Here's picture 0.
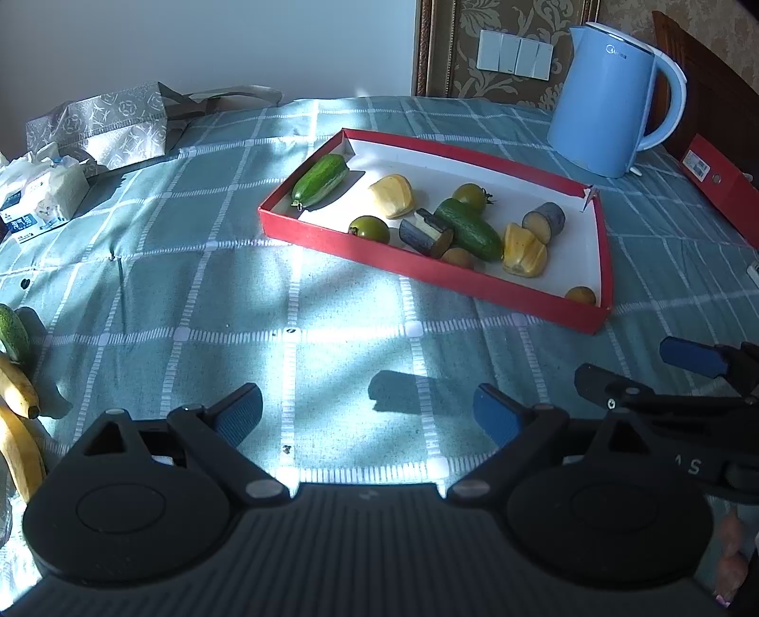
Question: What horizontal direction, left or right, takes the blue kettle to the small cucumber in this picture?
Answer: left

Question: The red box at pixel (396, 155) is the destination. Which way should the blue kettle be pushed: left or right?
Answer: left

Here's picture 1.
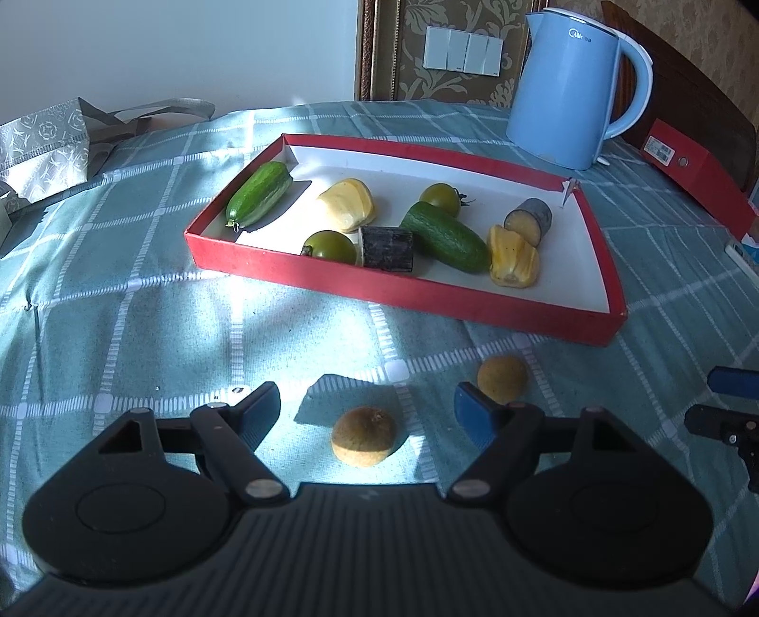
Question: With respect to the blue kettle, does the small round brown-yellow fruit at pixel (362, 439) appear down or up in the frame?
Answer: down

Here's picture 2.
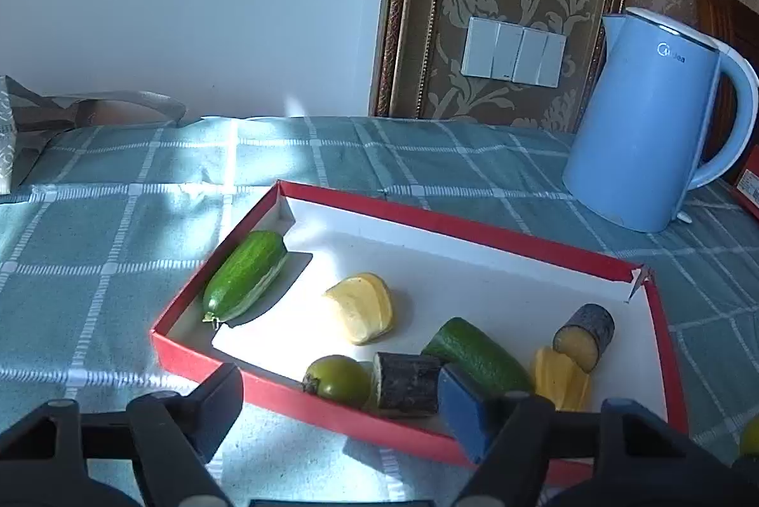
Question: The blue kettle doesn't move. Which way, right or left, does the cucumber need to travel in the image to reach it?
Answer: right

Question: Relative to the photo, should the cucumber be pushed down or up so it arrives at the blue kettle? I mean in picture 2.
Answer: up

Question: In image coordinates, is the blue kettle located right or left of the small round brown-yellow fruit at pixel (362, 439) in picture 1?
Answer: right

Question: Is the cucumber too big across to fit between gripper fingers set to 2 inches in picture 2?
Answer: no

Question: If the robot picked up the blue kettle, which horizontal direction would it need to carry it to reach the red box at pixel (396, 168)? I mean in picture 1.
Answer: left

